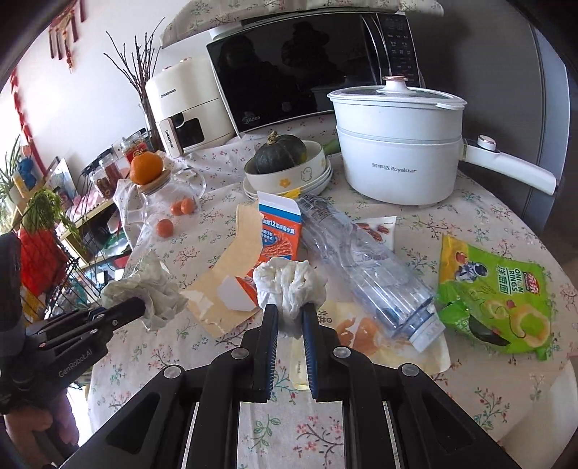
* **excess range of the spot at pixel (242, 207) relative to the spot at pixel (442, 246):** 9.8 centimetres
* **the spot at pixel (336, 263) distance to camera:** 22.0 centimetres
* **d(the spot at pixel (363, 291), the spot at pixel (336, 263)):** 4.3 centimetres
